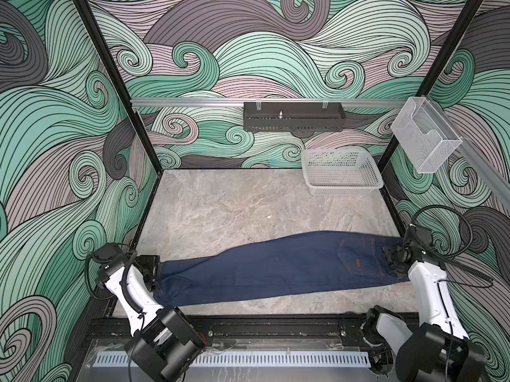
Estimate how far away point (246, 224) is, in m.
1.028
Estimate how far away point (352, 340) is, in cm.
73.4
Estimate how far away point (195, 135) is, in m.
1.137
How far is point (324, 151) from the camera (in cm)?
121.3
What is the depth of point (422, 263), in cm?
54.9
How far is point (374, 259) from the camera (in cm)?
89.7
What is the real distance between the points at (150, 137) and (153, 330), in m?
0.936
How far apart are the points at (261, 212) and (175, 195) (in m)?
0.429
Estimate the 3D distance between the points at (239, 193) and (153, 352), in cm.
79.7
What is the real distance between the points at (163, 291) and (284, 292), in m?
0.422
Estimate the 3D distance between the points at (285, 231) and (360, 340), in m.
0.455
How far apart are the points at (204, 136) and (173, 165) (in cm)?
28.1
